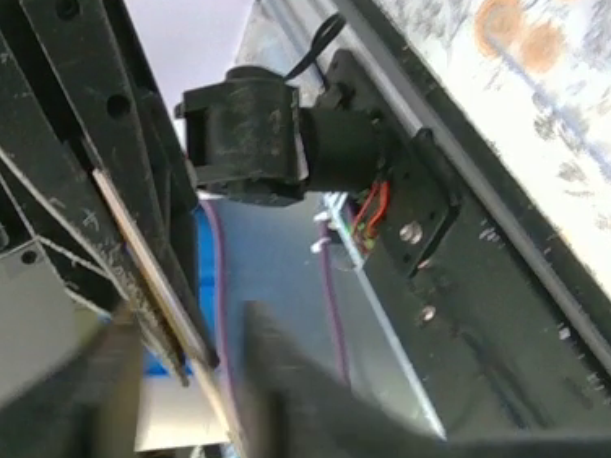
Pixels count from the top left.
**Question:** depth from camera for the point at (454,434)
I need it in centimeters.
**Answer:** It's about 46.2 centimeters away.

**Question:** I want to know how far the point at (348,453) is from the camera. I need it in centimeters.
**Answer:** Depth: 7.2 centimeters.

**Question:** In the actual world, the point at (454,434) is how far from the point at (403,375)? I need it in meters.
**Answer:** Estimated: 0.060 meters.

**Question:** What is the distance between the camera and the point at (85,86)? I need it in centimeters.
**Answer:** The camera is 20.2 centimeters from the point at (85,86).

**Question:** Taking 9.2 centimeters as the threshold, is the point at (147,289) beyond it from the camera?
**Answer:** yes

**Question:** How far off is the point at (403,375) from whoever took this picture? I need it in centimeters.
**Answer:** About 51.0 centimeters.

